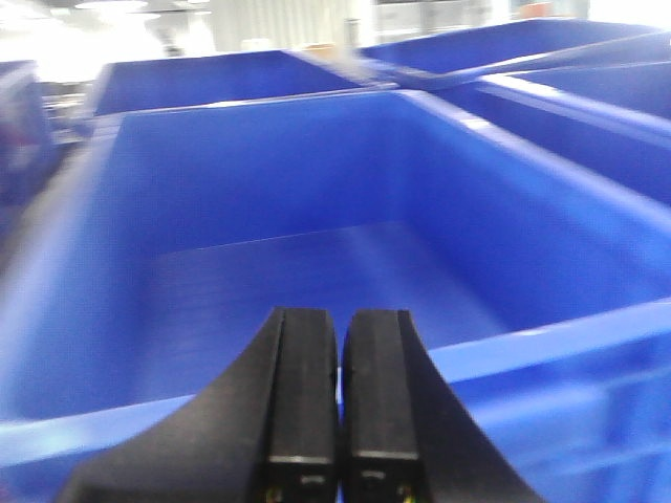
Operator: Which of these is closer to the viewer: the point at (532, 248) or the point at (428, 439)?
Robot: The point at (428, 439)
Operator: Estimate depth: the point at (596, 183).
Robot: 313 mm
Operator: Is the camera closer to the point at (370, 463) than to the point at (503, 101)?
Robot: Yes
